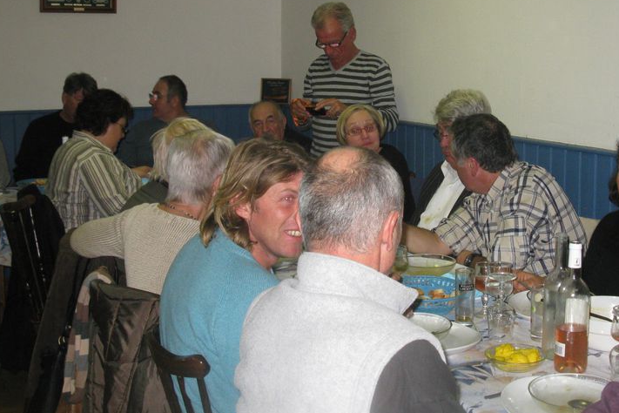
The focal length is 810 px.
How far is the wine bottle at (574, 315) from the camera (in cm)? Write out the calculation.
Endpoints: (576, 242), (569, 373)
Physical span ≈ 29.8 cm
Apparent span = sqrt((576 - 569)^2 + (373 - 242)^2) = 131 px
Distance = focal length * physical span / apparent span = 810 * 29.8 / 131 = 184.3 cm
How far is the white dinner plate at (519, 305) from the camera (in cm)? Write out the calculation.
Endpoints: (527, 290), (527, 320)
Physical span ≈ 8.4 cm
Apparent span = 320 - 290 = 30 px
Distance = focal length * physical span / apparent span = 810 * 8.4 / 30 = 226.8 cm
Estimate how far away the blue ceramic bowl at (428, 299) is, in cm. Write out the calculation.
Endpoints: (402, 280), (454, 280)
Physical span ≈ 15.8 cm
Apparent span = 454 - 402 = 52 px
Distance = focal length * physical span / apparent span = 810 * 15.8 / 52 = 246.1 cm
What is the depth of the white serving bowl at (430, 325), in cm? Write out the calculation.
Endpoints: (412, 312), (448, 331)
Physical span ≈ 10.5 cm
Apparent span = sqrt((448 - 412)^2 + (331 - 312)^2) = 41 px
Distance = focal length * physical span / apparent span = 810 * 10.5 / 41 = 207.4 cm
